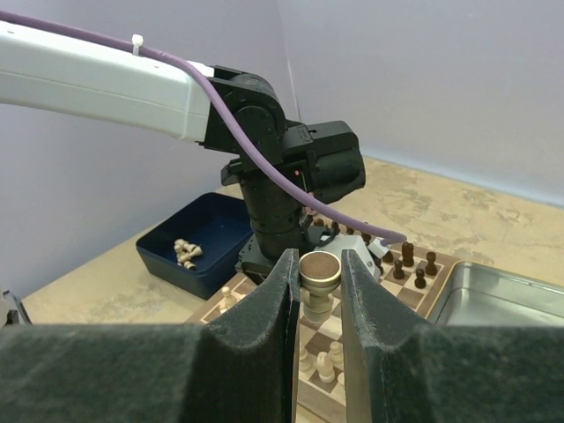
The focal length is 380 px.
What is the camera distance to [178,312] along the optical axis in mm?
599

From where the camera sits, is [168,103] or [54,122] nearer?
[168,103]

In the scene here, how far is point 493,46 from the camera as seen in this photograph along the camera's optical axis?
58.9 centimetres

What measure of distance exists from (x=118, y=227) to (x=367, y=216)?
1.654 ft

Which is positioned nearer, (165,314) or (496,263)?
(496,263)

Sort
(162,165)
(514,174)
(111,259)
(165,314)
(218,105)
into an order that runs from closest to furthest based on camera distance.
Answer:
(218,105), (165,314), (514,174), (111,259), (162,165)

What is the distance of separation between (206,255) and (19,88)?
43.7 centimetres

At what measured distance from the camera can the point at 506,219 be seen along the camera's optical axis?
23.54 inches

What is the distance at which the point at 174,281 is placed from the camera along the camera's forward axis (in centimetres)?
63.9

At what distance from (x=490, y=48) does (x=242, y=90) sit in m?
0.50

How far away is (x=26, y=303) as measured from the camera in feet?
2.30

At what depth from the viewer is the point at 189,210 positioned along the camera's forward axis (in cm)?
74.5

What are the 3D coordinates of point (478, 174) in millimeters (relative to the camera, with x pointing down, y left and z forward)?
(-74, -387, 716)

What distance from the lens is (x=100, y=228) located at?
0.80 m

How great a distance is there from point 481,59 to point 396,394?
0.71 metres

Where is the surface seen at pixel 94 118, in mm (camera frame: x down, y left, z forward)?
(-71, 143, 312)

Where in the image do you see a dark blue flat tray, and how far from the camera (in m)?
[218, 225], 0.768 m

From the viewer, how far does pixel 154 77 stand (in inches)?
11.74
